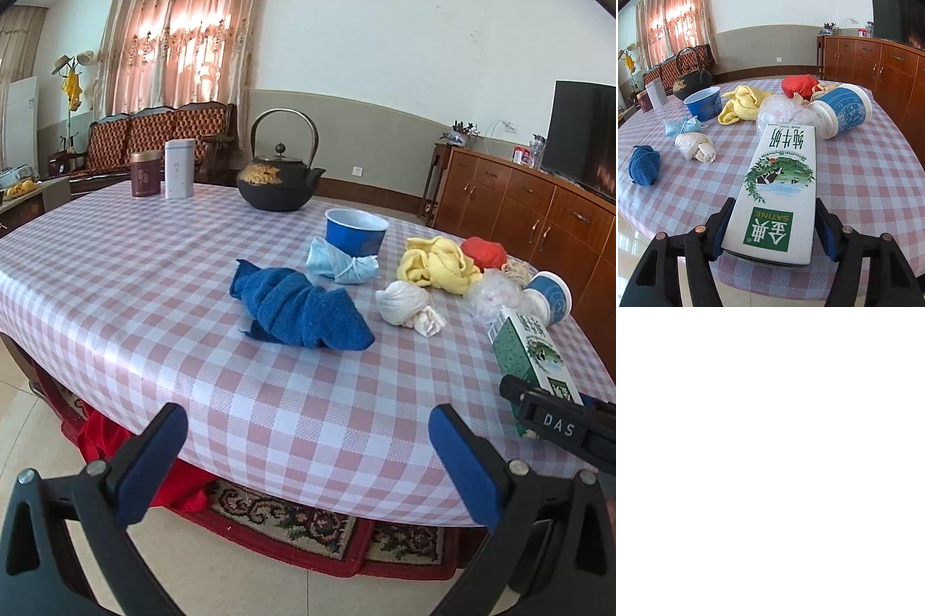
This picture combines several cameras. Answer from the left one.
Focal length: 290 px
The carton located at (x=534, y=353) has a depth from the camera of 18 cm.
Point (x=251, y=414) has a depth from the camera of 17 cm.
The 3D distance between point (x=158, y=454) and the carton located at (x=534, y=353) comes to 25 cm.
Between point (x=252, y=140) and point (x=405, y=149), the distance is 235 cm.
